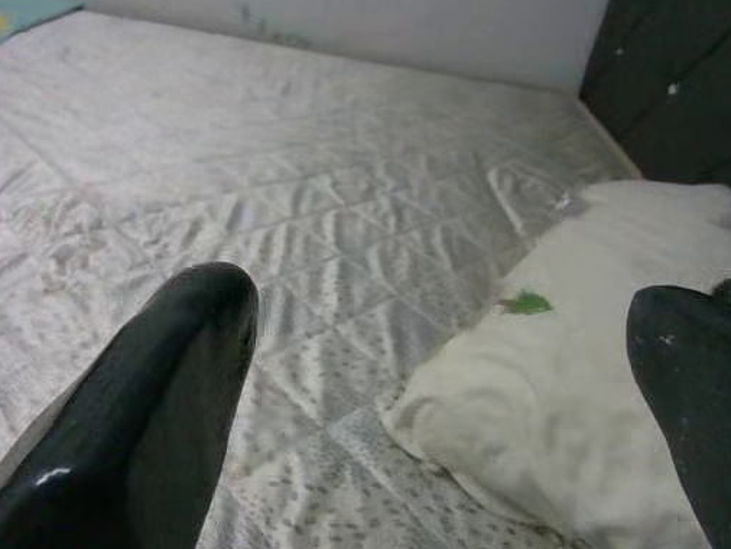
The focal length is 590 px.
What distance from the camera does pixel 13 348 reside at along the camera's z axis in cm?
55.0

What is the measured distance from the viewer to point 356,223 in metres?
0.812

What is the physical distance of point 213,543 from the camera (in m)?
0.427

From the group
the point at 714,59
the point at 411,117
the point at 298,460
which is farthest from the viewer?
the point at 411,117

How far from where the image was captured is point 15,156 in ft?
2.695

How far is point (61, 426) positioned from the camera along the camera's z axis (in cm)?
6.3

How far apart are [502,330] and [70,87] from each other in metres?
0.899

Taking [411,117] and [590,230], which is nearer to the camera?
[590,230]

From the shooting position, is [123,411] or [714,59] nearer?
[123,411]

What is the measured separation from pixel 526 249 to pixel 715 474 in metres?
0.780

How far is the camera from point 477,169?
3.340 feet

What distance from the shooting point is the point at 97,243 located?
692mm

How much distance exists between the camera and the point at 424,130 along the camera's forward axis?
1.119 meters

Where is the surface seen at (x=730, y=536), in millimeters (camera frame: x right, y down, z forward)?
(47, 34, 72)

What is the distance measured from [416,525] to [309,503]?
86 mm

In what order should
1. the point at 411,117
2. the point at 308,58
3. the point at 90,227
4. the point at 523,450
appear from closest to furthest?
the point at 523,450 < the point at 90,227 < the point at 411,117 < the point at 308,58

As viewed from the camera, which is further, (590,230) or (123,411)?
(590,230)

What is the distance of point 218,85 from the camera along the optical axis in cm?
114.5

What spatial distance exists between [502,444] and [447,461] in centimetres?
6.1

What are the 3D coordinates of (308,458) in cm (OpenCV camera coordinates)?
(-4.7, 15.4, 49.6)

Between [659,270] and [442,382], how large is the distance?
0.224 metres

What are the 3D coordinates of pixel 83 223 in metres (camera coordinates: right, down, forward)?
(-0.335, -0.061, 0.720)

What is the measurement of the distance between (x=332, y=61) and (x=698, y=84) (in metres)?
0.791
